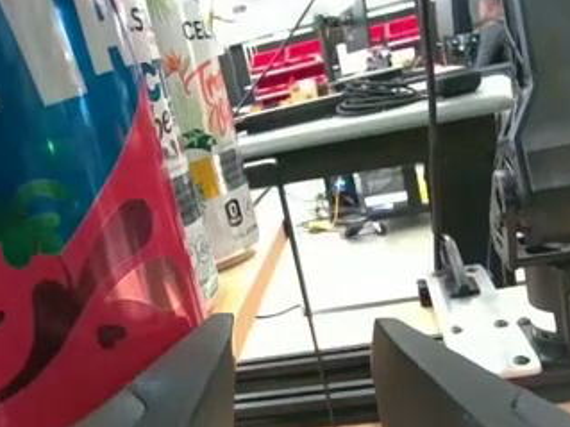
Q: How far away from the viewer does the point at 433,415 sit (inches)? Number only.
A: 3.1
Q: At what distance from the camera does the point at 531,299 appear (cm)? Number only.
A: 38.3
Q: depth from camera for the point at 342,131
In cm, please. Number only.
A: 78.3
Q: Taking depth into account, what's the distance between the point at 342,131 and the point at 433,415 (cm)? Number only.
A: 72.0
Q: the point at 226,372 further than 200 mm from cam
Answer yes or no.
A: No.
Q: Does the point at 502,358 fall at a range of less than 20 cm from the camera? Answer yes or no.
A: No.
